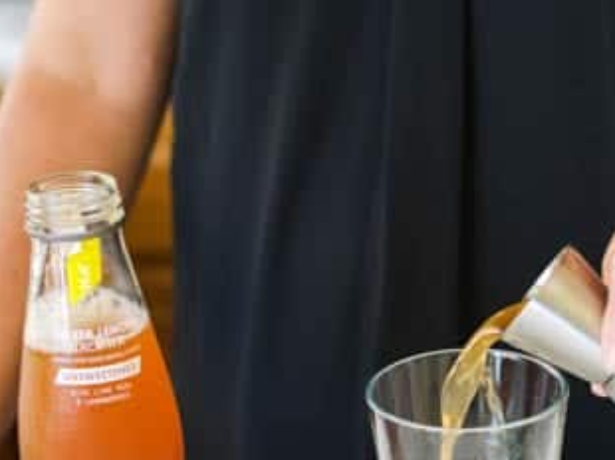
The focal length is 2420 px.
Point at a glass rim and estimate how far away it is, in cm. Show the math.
Position in the image: (469, 429)
Edges: (364, 395), (568, 391)
Span in the image = √((568 - 364)² + (395 - 391)²) = 204 px
Actual span ≈ 8.2 cm
Depth = focal length × actual span / span in the image = 2420 × 8.2 / 204 = 97.3 cm
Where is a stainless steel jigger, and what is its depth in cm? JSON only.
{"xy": [582, 355], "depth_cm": 95.9}
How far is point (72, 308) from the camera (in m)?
0.933
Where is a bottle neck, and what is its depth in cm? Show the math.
Position in the image: (72, 207)
Edges: (24, 215), (122, 199)
Span in the image = √((122 - 24)² + (215 - 199)²) = 99 px
Actual span ≈ 3.8 cm
Depth = focal length × actual span / span in the image = 2420 × 3.8 / 99 = 92.9 cm
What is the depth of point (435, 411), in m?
1.019
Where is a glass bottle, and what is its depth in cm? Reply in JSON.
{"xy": [102, 453], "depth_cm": 94.4}
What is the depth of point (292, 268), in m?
1.284
